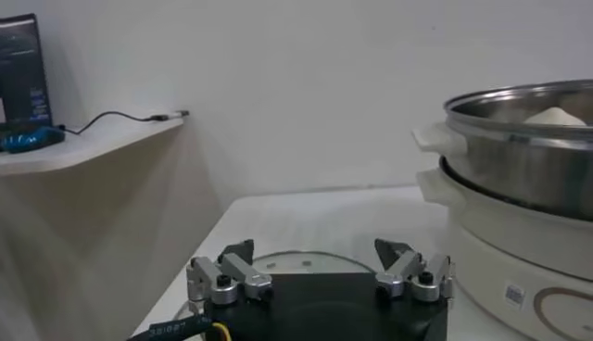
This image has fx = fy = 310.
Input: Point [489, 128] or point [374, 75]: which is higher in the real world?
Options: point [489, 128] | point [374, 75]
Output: point [374, 75]
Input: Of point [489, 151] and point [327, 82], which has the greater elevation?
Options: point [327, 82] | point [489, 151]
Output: point [327, 82]
